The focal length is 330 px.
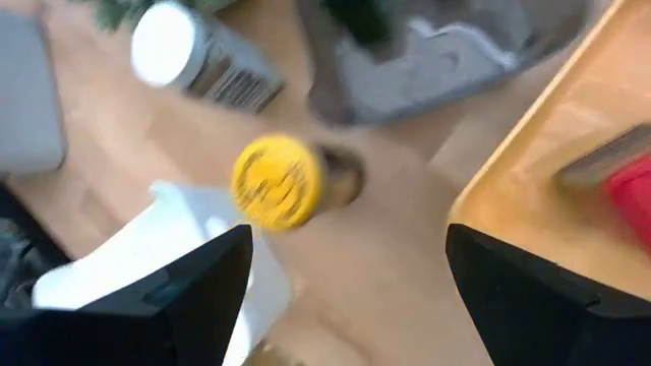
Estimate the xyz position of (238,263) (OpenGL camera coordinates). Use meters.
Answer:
(-0.020, -0.018, -0.074)

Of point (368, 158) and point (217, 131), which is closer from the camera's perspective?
point (368, 158)

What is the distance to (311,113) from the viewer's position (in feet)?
0.907

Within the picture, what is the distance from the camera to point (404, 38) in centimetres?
24.4

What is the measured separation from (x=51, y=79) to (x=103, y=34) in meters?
0.086

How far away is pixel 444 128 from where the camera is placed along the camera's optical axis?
23.8 centimetres

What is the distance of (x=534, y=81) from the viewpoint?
8.44 inches

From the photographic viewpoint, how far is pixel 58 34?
1.267 feet

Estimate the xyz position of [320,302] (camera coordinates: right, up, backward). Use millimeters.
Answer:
(-4, -103, -287)

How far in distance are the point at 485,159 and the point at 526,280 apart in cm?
17.9

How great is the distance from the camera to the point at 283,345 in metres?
0.303

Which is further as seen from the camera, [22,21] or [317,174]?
[22,21]

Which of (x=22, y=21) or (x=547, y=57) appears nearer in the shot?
(x=547, y=57)

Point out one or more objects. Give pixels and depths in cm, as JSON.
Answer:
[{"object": "white-capped jar", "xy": [187, 55], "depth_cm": 18.6}]

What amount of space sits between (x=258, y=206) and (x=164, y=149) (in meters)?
0.218

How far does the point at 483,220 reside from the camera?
0.171m

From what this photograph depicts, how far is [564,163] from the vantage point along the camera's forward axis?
0.562ft

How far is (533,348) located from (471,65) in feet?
0.683
